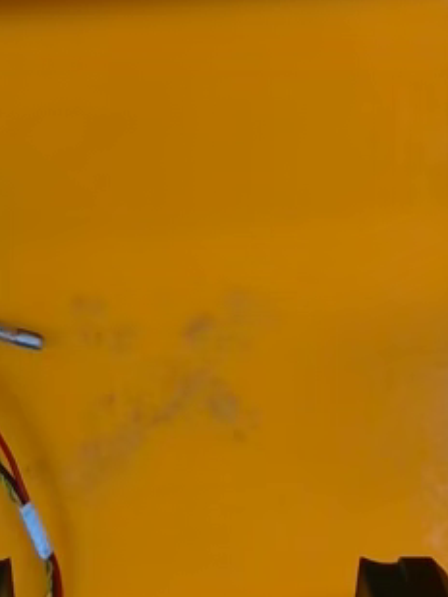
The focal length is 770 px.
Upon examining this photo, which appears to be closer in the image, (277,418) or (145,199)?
(145,199)

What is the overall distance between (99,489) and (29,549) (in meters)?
0.035

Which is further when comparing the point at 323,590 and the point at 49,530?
the point at 323,590

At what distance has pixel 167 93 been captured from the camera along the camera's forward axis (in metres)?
0.217

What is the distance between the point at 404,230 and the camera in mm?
241

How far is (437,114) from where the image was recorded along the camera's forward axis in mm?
227

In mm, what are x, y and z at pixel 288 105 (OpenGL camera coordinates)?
(19, 57, -222)

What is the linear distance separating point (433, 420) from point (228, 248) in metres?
0.095

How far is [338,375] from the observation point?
0.848 feet

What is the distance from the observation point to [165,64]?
214 mm

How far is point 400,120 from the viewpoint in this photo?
227 millimetres

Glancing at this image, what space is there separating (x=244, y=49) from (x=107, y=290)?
8.5 centimetres

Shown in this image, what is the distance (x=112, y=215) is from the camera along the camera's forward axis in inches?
9.04

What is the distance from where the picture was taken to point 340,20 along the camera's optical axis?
213 millimetres

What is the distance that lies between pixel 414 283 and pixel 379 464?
68 mm

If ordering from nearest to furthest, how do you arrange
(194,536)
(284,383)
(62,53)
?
(62,53) < (284,383) < (194,536)

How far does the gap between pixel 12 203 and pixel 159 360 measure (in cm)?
6.9

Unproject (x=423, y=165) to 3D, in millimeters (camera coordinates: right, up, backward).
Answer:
(61, 41, -233)

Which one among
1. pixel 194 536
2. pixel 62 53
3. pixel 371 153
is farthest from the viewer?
pixel 194 536

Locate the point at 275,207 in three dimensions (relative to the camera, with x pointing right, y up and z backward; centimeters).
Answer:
(1.6, 2.8, -23.3)

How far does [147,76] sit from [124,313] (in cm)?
7.5

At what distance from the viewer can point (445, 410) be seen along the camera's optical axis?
0.268 m

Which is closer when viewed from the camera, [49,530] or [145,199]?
[145,199]
